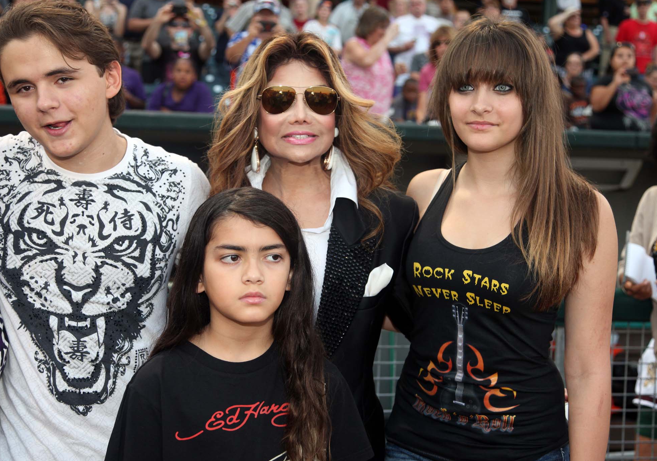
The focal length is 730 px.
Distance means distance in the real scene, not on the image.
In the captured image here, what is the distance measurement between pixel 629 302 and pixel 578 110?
638 cm

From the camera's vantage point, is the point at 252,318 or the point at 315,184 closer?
the point at 252,318

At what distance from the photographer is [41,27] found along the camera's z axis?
93.4 inches

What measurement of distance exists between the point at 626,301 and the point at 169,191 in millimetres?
2256

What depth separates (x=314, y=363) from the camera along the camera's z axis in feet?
7.50

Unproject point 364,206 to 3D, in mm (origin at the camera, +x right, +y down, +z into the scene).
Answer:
(135, -92, 2762)

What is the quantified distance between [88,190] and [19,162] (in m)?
0.27

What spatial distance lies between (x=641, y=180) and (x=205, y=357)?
6.89 meters

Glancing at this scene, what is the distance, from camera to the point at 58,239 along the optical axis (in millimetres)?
2409

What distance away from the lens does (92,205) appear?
2455 millimetres

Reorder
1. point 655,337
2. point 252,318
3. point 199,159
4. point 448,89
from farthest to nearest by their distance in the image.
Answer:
point 199,159 → point 655,337 → point 448,89 → point 252,318

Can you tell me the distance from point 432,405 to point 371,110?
548 cm

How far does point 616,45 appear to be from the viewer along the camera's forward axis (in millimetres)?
10393

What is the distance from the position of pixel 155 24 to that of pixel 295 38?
6101mm

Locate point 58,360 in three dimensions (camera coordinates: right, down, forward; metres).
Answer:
(-0.88, 0.42, 2.37)

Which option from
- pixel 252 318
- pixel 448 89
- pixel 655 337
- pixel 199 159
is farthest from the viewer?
pixel 199 159

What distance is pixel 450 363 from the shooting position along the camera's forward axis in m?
2.42

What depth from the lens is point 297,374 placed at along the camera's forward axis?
2229 millimetres

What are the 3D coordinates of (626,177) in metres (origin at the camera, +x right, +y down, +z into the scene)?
(3.14, -0.56, 7.69)

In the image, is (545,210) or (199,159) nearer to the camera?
(545,210)

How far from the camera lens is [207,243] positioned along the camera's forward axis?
7.49 feet

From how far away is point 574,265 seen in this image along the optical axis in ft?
7.69
